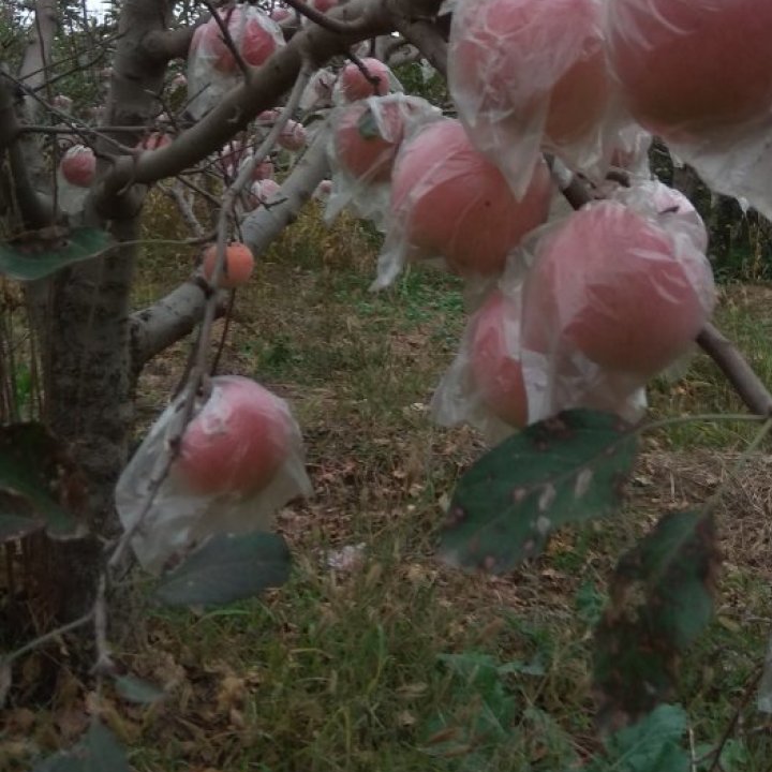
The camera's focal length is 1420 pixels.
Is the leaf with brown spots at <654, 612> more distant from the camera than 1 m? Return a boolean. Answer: False
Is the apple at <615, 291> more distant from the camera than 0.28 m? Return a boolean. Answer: True
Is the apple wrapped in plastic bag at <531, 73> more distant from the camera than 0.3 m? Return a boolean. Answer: True
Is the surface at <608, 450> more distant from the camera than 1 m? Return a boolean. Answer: False
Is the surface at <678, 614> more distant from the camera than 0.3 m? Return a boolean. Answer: True
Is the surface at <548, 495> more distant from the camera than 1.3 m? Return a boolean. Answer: False
